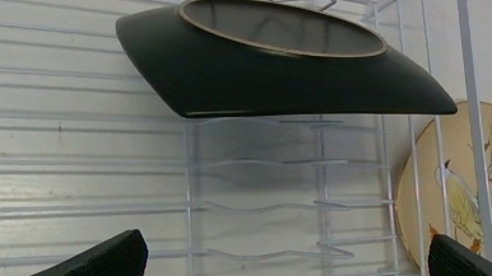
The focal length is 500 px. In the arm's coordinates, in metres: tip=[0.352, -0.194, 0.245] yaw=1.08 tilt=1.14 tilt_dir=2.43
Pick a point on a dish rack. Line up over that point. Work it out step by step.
Dish rack: at (41, 149)
Where the gripper would land: (163, 265)
Gap right in the image ≈ -0.085 m
Gap up in the image ≈ 0.075 m
Image right, in the arm's axes = (cos(yaw), sin(yaw)) = (cos(1.08), sin(1.08)) = (0.471, 0.882)
Image up, in the arm's axes = (-sin(yaw), cos(yaw)) = (-0.882, 0.471)
Move = gap right × image right + gap up × image up = -0.085 × (0.471, 0.882) + 0.075 × (-0.882, 0.471) = (-0.106, -0.040) m
Goal = tip + move = (0.352, -0.194) + (-0.106, -0.040) = (0.246, -0.234) m
Distance to move = √((-0.106)² + (-0.040)²) = 0.113 m
Lined up before moving (within 0.02 m)? 0.113 ≥ 0.02, so no
